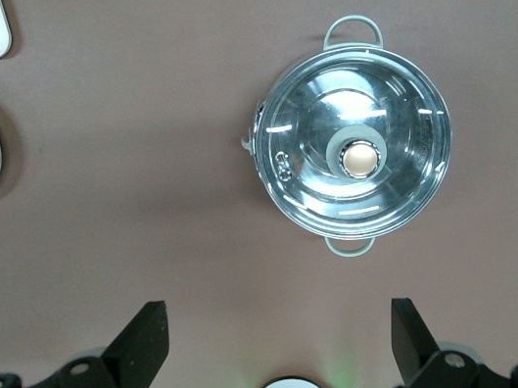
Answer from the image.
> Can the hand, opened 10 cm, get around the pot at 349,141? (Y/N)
N
